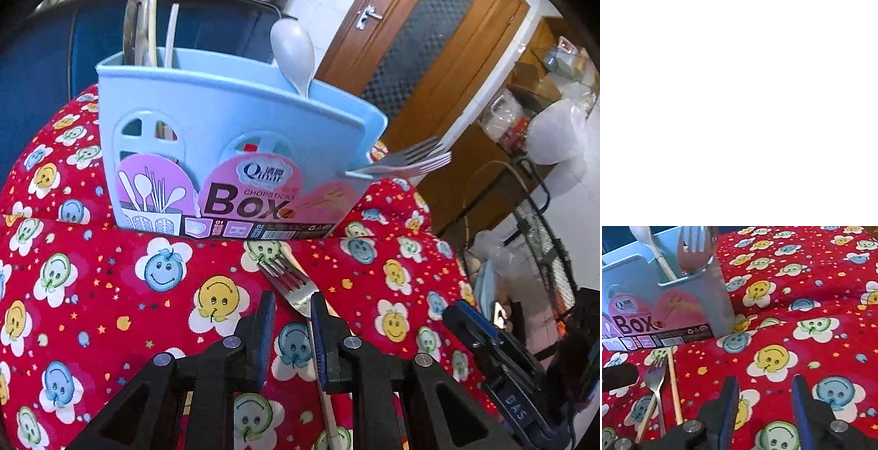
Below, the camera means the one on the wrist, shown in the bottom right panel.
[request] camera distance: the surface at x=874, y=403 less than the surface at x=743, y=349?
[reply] Yes.
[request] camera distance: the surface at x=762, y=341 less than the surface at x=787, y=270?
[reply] Yes.
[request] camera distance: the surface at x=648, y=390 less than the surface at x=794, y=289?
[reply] Yes.
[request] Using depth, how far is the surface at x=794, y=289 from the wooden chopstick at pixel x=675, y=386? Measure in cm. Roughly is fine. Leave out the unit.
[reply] 16
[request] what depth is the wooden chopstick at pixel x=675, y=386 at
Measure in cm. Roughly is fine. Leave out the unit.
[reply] 20
